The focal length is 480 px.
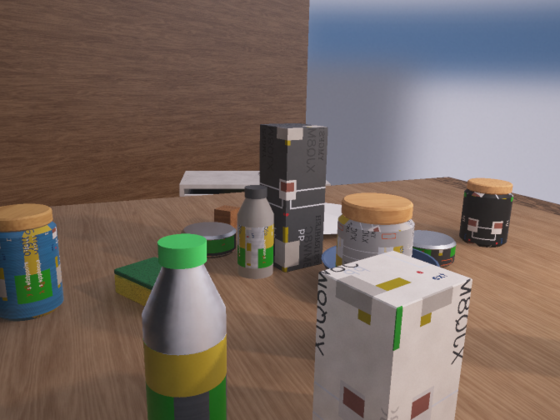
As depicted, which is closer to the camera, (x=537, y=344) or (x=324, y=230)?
(x=537, y=344)

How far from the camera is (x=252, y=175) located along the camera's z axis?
6.638 feet

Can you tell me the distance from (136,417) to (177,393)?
104 millimetres

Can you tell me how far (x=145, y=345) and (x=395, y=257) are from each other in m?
0.182

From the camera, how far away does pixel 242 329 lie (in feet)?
1.678

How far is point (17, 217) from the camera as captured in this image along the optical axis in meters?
0.496

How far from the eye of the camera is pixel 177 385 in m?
0.296

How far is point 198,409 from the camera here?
0.304m

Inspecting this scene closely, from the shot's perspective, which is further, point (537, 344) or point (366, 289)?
point (537, 344)

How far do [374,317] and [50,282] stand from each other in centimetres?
39.5

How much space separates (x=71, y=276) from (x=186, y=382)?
0.413m

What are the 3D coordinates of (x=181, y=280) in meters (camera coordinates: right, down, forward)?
(-0.060, 0.043, 0.292)

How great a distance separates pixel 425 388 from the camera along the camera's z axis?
0.304 meters

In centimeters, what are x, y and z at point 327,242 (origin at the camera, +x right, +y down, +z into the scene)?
(8.1, 5.4, 80.4)

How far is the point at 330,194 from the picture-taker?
1.160 m

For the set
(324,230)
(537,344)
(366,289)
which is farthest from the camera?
(324,230)

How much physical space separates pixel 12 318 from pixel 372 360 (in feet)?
1.349

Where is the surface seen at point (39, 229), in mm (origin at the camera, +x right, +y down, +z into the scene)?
(-255, 21, 512)

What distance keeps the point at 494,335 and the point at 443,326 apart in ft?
0.816

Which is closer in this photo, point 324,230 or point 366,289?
point 366,289

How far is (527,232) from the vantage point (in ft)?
2.877

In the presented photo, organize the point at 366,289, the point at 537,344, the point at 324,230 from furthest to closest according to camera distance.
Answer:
the point at 324,230 → the point at 537,344 → the point at 366,289

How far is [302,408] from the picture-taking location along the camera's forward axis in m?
0.387
